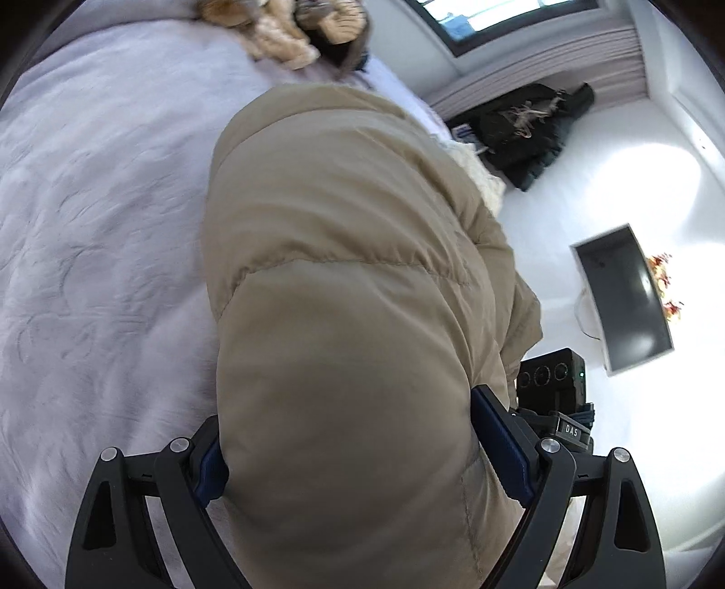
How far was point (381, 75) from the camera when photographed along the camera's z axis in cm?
72.8

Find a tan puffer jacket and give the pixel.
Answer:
(344, 281)

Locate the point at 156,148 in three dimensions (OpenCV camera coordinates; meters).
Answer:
(-0.183, -0.143, 0.166)

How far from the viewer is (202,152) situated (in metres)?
0.203

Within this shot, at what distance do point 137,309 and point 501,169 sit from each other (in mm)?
1888

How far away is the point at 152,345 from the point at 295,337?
0.123 m

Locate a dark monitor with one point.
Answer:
[625, 298]

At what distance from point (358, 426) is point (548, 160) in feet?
6.034

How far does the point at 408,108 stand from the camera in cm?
78.2

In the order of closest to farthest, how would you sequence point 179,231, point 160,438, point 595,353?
point 160,438 < point 179,231 < point 595,353

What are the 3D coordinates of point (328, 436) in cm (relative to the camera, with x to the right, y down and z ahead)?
(-1.0, 3.5, 7.1)

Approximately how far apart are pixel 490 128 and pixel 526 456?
5.823 ft

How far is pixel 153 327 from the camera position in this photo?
13.5 cm

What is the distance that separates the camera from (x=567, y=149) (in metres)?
1.209

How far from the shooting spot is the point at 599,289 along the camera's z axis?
1.019 m

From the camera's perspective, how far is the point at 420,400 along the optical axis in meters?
0.078

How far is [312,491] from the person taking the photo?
0.068 metres

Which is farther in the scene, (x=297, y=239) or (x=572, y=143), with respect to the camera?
(x=572, y=143)

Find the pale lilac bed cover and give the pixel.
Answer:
[99,236]
